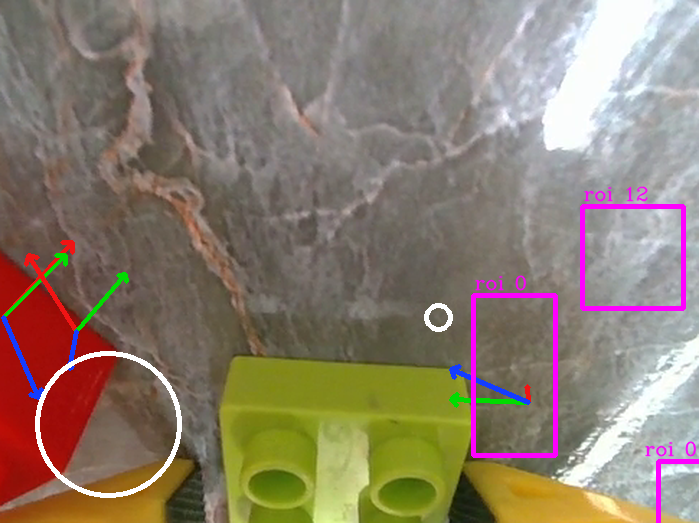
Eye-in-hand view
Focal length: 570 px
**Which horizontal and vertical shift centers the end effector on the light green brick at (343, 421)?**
Right by 0.2cm, up by 2.5cm.

